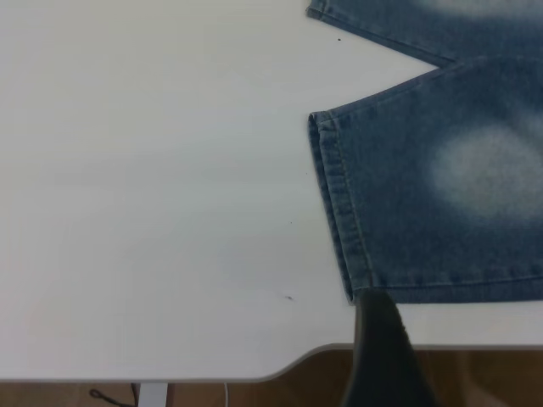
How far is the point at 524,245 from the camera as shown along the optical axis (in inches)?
16.01

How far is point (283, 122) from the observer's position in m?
0.485

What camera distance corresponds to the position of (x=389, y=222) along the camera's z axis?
1.385 feet

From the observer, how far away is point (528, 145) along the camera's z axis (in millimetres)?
443

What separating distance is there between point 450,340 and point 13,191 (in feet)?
1.281

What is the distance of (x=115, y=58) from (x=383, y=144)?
291 millimetres

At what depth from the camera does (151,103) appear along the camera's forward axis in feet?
1.673

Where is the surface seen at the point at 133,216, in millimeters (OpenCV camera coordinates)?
(-124, 6, 449)

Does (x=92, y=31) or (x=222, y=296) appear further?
(x=92, y=31)

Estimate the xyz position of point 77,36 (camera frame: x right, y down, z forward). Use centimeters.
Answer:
(-21.3, -18.4, 56.0)

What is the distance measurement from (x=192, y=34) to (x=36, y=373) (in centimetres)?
35.6

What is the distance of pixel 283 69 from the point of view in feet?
1.688

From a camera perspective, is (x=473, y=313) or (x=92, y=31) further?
(x=92, y=31)

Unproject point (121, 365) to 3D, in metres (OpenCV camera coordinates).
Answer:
(-0.115, 0.116, 0.389)

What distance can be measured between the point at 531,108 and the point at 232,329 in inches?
12.48

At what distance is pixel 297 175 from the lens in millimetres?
456

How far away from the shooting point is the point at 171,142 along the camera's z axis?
19.10 inches

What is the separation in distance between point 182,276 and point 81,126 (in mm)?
193

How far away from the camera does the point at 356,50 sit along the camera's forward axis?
1.697 feet

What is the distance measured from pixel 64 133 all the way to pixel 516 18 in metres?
0.449
